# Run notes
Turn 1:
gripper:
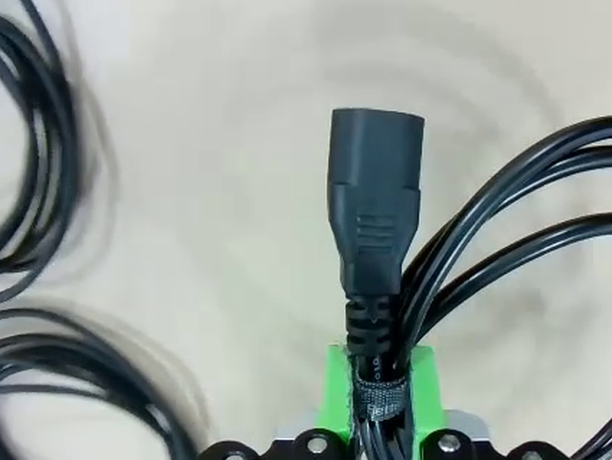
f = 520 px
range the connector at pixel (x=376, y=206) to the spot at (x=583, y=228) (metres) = 0.070
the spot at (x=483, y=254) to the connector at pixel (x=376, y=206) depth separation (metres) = 0.090
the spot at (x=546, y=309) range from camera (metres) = 0.222
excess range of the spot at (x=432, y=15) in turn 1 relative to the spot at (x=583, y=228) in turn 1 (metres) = 0.040
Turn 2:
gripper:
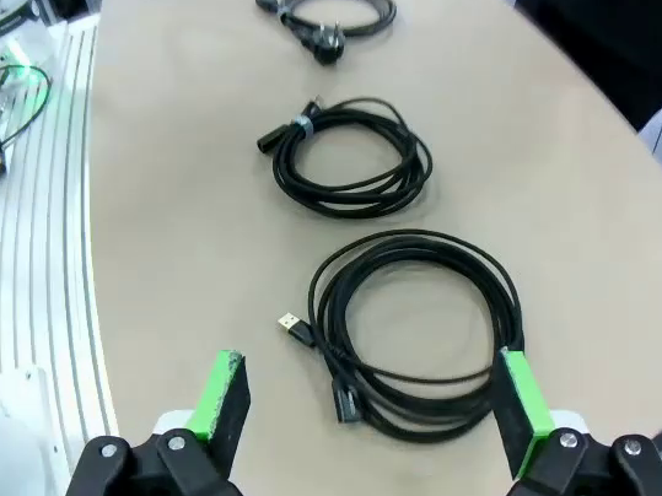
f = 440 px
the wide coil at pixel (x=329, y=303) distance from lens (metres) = 0.321
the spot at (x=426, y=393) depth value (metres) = 0.296
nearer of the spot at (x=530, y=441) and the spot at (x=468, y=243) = spot at (x=530, y=441)
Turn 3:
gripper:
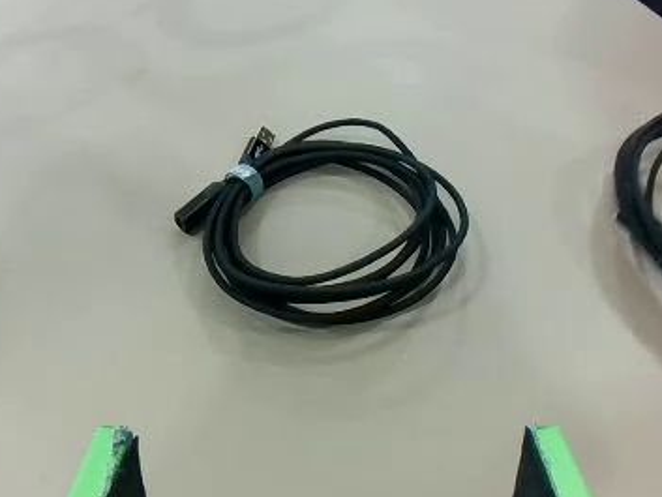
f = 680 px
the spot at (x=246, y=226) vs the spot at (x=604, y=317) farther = spot at (x=246, y=226)
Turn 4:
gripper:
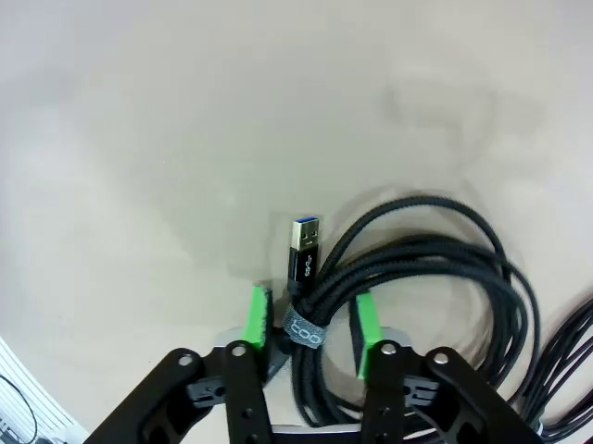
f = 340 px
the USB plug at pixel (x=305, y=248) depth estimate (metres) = 0.142
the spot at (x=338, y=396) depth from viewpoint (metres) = 0.177
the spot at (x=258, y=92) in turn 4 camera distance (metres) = 0.131
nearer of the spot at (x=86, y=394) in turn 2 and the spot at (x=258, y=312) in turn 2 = spot at (x=258, y=312) in turn 2
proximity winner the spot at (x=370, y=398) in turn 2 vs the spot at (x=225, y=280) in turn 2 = spot at (x=370, y=398) in turn 2
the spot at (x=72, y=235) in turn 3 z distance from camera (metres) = 0.384
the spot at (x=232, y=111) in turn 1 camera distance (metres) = 0.198
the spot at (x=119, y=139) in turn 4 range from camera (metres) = 0.135
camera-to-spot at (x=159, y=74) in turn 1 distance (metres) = 0.194
